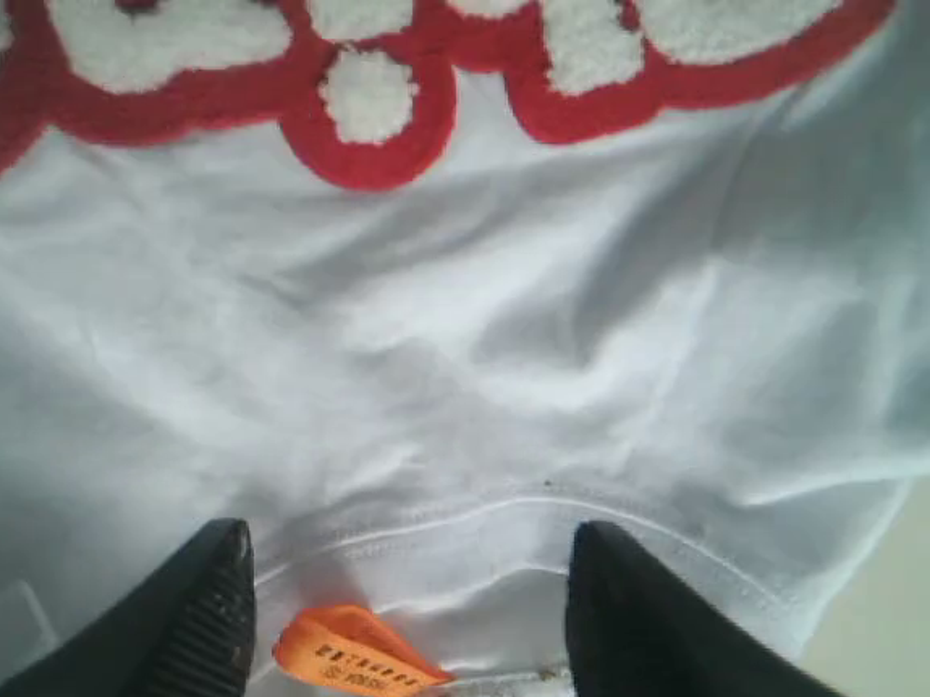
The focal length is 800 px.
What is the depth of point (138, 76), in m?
0.155
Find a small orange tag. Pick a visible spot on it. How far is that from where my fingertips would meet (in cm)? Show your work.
Where the fingertips would meet: pixel (405, 568), depth: about 12.0 cm
Small orange tag: pixel (358, 655), depth: about 17.1 cm
Ahead = object depth - fingertip depth = 17.1 - 12.0 = 5.1 cm
Right of the fingertips: about -1.0 cm
Down from the fingertips: about 3.2 cm
Total distance = sqrt(ahead^2 + right^2 + down^2) = sqrt(5.1^2 + (-1.0)^2 + 3.2^2) = 6.1 cm
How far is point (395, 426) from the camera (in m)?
0.183
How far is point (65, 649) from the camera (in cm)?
8.1
